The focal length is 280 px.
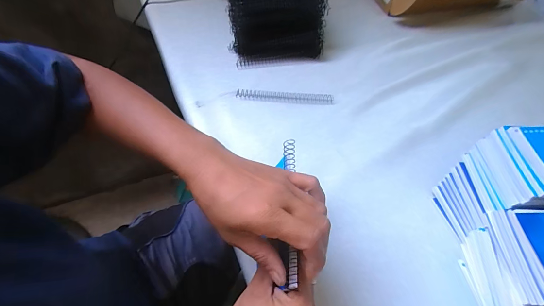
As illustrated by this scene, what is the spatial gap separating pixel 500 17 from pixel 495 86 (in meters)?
0.24

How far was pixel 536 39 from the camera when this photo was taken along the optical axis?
1.920 feet

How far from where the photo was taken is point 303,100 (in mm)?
451

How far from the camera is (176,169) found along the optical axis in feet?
0.79

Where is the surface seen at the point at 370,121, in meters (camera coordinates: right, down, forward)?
(0.153, -0.049, 0.437)

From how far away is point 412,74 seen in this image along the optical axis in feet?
1.65

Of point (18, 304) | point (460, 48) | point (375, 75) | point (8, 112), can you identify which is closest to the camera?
point (18, 304)

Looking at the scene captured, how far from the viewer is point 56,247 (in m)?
0.23

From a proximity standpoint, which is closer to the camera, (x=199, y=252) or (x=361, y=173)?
(x=361, y=173)

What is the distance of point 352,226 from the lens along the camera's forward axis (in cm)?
34.4

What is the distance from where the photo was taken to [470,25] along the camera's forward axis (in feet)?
1.96

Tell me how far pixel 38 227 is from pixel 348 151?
1.154 feet

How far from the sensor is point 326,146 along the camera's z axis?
404mm

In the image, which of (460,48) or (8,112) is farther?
(460,48)

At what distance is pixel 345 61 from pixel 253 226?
0.41 meters

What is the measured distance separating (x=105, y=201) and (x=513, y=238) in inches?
51.69

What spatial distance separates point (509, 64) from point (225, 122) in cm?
55.5

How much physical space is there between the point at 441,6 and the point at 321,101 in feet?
1.19

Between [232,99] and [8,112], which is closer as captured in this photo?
[8,112]

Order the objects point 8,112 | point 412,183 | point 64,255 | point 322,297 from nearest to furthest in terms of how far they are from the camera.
point 8,112 < point 64,255 < point 322,297 < point 412,183

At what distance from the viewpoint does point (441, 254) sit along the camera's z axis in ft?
1.07

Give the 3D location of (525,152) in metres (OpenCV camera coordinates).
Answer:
(0.257, -0.001, 0.284)

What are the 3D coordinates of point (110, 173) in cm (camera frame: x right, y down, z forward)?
(-60.9, 7.8, 105.9)
